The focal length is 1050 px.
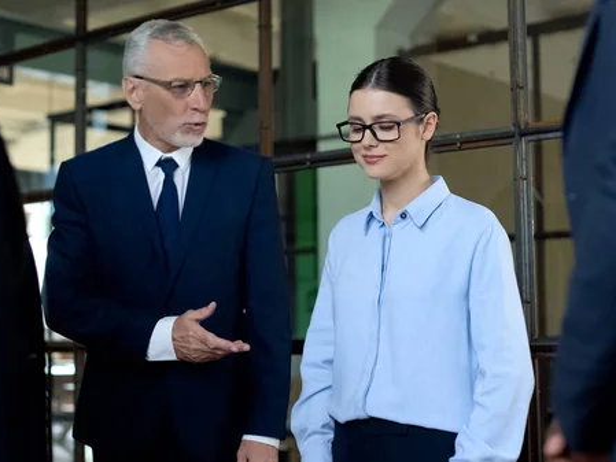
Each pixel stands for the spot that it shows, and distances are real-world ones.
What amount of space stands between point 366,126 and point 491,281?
0.43 m

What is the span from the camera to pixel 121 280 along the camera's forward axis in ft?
7.69

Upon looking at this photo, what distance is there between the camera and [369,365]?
2.14 metres

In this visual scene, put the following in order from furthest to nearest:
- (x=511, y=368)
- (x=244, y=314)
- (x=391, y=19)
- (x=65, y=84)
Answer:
(x=65, y=84)
(x=391, y=19)
(x=244, y=314)
(x=511, y=368)

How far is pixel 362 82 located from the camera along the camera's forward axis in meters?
2.29

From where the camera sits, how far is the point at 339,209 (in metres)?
3.45

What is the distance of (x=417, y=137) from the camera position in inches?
88.6

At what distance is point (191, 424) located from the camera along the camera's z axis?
90.8 inches

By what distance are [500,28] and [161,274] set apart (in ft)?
3.91

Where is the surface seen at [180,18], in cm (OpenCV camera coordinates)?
(-46, -76, 378)

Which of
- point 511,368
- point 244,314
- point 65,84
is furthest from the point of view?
point 65,84

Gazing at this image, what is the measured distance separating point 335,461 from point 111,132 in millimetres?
2423

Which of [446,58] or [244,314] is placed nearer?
[244,314]

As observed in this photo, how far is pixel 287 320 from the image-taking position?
2.39 meters

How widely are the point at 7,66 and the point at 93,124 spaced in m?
0.64

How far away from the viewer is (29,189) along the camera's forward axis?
14.8ft

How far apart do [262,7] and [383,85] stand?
4.36 feet

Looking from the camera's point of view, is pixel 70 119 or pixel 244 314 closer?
pixel 244 314

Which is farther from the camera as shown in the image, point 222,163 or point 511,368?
point 222,163

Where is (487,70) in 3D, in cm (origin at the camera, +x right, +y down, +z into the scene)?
(53, -48, 313)

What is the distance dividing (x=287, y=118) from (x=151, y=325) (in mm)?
1537

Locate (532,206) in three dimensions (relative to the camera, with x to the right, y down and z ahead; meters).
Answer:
(0.59, -0.06, 2.75)

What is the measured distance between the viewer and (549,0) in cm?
286
